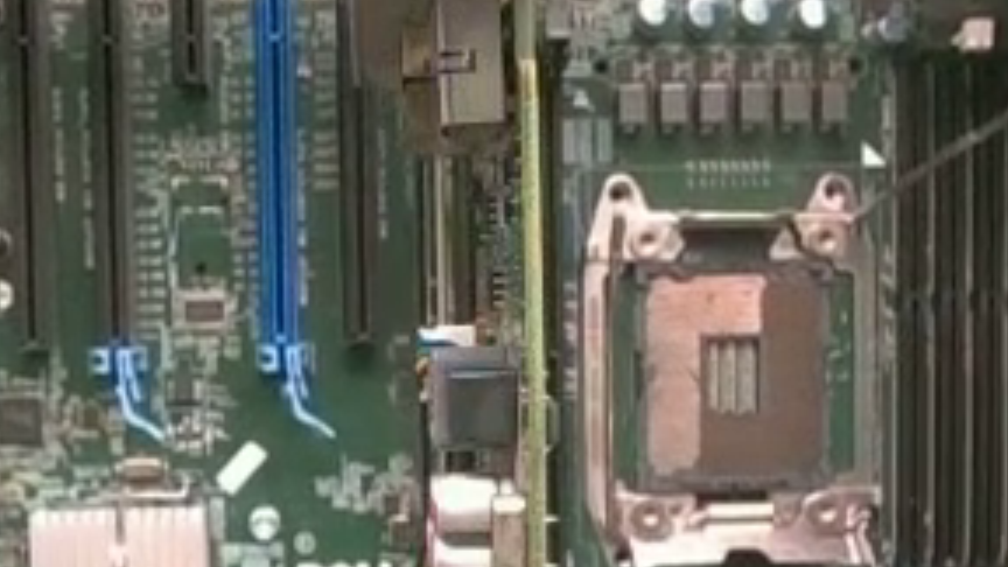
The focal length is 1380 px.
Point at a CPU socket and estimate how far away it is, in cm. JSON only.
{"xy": [726, 383], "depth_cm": 35.6}
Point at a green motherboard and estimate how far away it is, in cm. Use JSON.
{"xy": [106, 383], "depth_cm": 34.9}
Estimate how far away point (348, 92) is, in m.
0.343
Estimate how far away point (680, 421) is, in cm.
35.5
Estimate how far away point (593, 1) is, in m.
0.351
